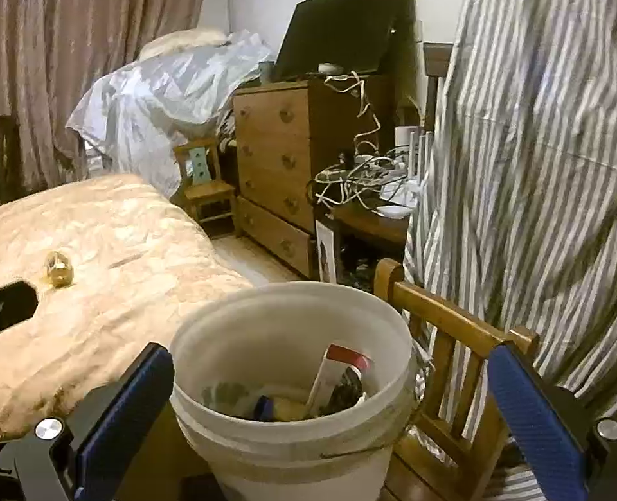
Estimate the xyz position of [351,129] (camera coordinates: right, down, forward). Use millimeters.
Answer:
(148, -425, 1334)

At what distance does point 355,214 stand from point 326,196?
9.11 inches

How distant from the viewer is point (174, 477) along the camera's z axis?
458 mm

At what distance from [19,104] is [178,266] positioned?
244.3 centimetres

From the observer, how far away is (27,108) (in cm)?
203.5

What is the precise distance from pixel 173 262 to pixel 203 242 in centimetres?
10.8

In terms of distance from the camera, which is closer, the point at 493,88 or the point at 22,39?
the point at 493,88

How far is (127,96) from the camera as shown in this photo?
6.396ft

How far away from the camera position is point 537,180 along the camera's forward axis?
0.596 m

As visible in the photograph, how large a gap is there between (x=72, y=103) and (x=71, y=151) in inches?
13.27

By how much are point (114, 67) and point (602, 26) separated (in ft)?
9.189

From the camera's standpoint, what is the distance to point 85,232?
83.4 centimetres

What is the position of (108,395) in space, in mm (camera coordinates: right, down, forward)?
(-54, 39, 91)

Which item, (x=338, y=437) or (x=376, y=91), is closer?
(x=338, y=437)

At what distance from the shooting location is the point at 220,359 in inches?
18.02

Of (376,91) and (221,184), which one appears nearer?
(376,91)

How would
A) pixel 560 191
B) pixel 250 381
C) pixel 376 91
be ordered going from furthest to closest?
pixel 376 91 → pixel 560 191 → pixel 250 381

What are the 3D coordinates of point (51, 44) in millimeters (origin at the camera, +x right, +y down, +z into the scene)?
(-1792, -1365, 1994)

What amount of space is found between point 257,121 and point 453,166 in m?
1.175

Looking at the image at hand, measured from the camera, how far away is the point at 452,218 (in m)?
0.730

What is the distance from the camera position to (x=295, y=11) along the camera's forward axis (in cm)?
185.1

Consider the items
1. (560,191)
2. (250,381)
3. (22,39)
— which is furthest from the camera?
(22,39)

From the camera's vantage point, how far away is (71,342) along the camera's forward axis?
0.418 m
